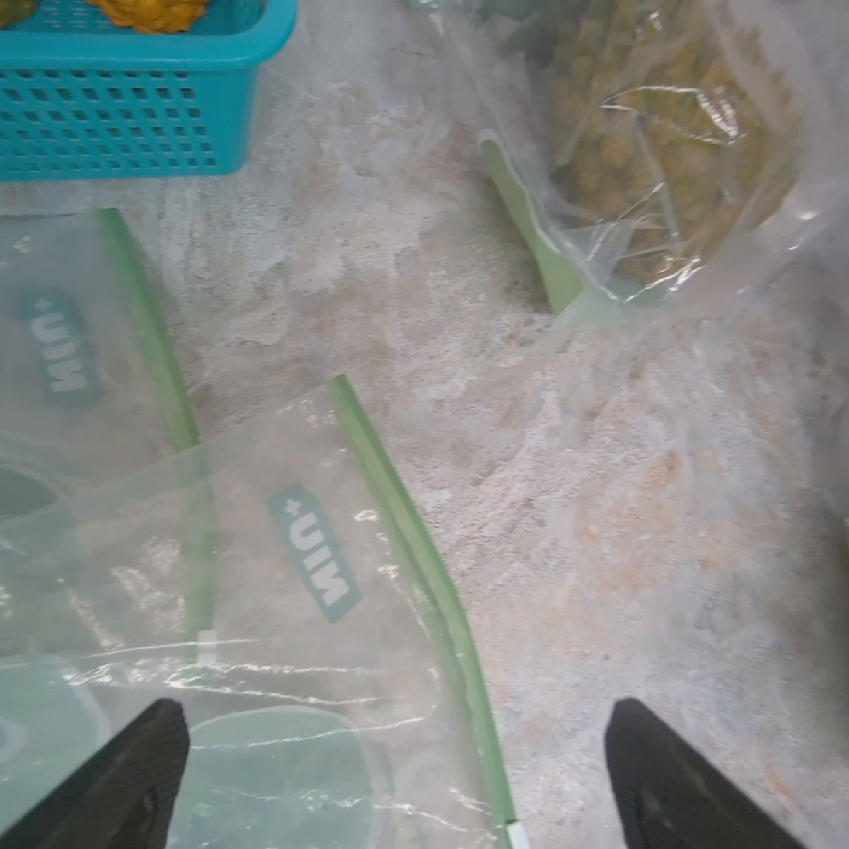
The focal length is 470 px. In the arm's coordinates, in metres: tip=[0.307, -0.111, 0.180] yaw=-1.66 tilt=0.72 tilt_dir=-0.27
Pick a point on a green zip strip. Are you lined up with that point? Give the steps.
Green zip strip: at (387, 487)
Where the gripper would land if lowered vertically: (351, 622)
Error right in the image ≈ 0.019 m
Error up in the image ≈ 0.067 m
Image right, in the arm's axes = (cos(yaw), sin(yaw)) = (cos(-1.66), sin(-1.66)) = (-0.089, -0.996)
Image up, in the arm's axes = (-sin(yaw), cos(yaw)) = (0.996, -0.089)
Move = error right * image right + error up * image up = 0.019 * (-0.089, -0.996) + 0.067 * (0.996, -0.089) = (0.065, -0.025) m
Target = tip + move = (0.307, -0.111) + (0.065, -0.025) = (0.372, -0.136) m
Distance to move = sqrt(0.065^2 + (-0.025)^2) = 0.070 m
Lined up (within 0.02 m)? 0.070 >= 0.02, so no
